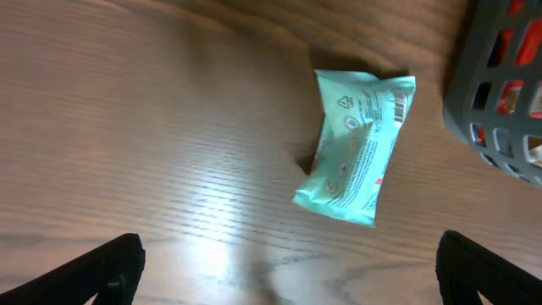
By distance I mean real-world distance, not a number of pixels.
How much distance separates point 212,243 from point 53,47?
198 mm

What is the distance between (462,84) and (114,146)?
28.2 cm

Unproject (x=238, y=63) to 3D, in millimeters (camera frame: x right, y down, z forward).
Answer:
(-27, -70, 216)

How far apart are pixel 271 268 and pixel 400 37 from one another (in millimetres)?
236

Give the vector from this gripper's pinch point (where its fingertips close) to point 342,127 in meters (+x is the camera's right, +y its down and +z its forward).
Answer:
(0.054, -0.053, 0.115)

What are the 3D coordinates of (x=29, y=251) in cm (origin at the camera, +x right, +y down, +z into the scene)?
(-20.9, 8.4, 23.3)

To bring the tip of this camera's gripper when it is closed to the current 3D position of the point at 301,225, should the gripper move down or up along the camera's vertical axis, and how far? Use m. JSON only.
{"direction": "down", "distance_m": 0.034}

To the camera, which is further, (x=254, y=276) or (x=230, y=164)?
(x=254, y=276)

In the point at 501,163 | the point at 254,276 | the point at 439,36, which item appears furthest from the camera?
the point at 254,276

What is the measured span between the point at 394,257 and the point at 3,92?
1.194 feet

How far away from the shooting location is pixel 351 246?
0.880ft

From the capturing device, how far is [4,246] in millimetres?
229

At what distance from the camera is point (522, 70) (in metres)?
0.161

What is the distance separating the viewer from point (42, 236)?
0.231 metres

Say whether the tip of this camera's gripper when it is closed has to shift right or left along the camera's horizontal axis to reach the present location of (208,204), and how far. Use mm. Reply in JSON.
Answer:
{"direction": "left", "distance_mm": 55}

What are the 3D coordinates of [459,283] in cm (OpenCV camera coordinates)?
(5.4, 3.8, 7.9)

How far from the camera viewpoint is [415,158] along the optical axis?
25.3 cm

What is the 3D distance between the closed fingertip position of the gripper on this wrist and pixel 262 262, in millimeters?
180

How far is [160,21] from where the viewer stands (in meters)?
0.203

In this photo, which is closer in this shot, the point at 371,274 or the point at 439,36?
the point at 439,36

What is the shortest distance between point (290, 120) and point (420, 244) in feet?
0.611

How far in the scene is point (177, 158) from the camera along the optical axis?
22.9cm

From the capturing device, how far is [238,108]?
22.4cm

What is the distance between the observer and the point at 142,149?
224 millimetres

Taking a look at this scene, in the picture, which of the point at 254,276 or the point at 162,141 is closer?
the point at 162,141

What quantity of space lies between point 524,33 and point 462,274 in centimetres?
17.1

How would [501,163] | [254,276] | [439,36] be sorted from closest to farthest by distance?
[501,163] < [439,36] < [254,276]
